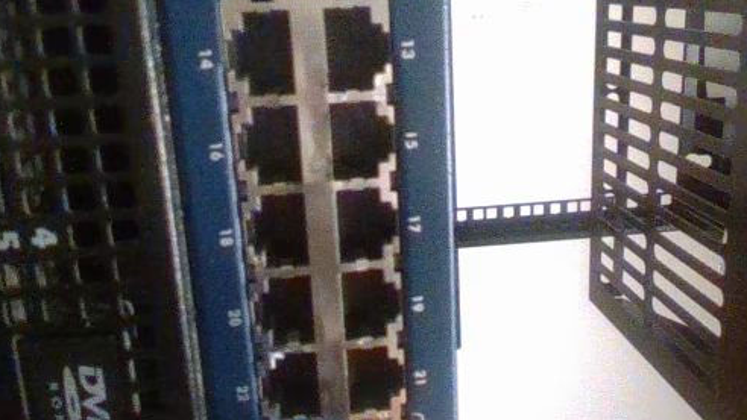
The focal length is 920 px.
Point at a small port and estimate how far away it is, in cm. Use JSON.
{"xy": [356, 41], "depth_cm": 14.6}
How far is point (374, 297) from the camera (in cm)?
16.0
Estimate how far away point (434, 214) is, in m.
0.15
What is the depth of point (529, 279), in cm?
290.2
